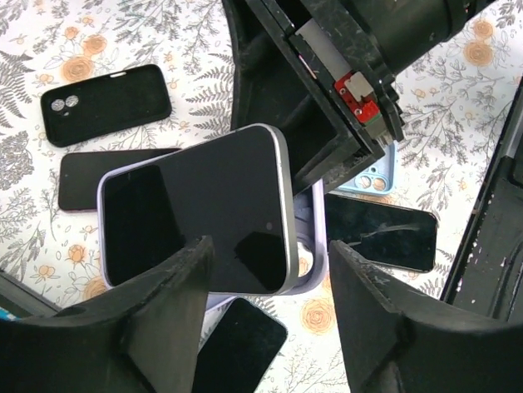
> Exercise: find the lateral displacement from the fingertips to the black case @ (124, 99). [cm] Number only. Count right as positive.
-18.2
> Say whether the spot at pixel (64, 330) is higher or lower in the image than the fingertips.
lower
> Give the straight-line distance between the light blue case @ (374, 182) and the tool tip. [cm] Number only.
31.0
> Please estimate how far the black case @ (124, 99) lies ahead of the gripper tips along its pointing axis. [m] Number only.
0.302
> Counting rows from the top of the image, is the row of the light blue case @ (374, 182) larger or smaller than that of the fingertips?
smaller
